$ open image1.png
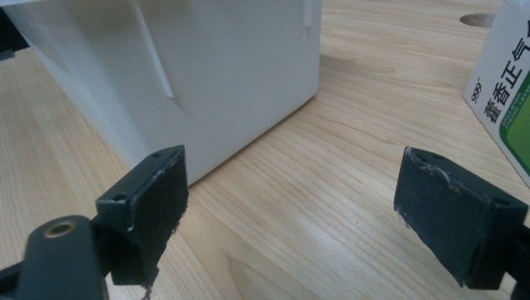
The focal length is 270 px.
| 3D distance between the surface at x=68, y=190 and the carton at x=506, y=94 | 291 millimetres |
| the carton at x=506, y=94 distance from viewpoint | 162 millimetres |
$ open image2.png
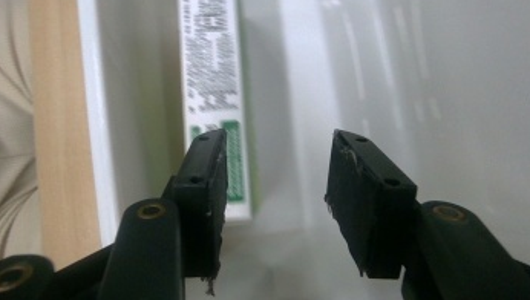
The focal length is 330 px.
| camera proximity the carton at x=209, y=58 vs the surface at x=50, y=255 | The carton at x=209, y=58 |
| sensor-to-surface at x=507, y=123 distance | 254 millimetres |
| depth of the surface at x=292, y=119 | 250 millimetres |
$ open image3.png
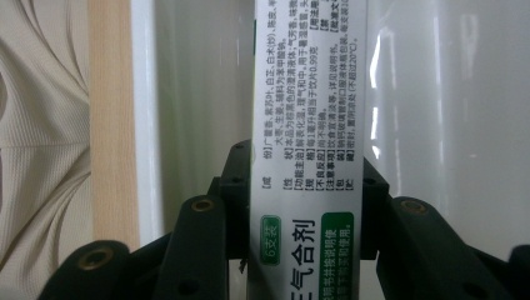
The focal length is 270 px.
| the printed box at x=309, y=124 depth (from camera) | 70 millimetres |
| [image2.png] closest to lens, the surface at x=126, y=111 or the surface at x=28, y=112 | The surface at x=126, y=111 |
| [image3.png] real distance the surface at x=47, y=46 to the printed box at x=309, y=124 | 293 millimetres |
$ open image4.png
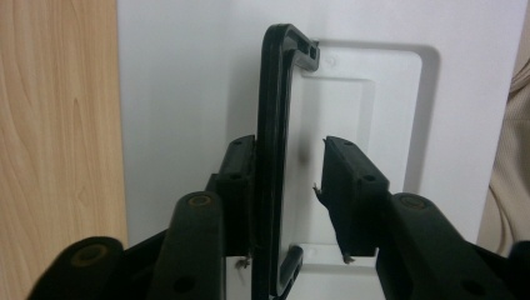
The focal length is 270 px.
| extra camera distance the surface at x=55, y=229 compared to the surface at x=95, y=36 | 40 millimetres |
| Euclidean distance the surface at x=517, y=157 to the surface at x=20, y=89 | 530 millimetres |
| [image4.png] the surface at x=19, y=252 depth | 304 millimetres |
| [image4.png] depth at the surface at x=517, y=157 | 298 millimetres |
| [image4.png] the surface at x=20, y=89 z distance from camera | 269 millimetres |
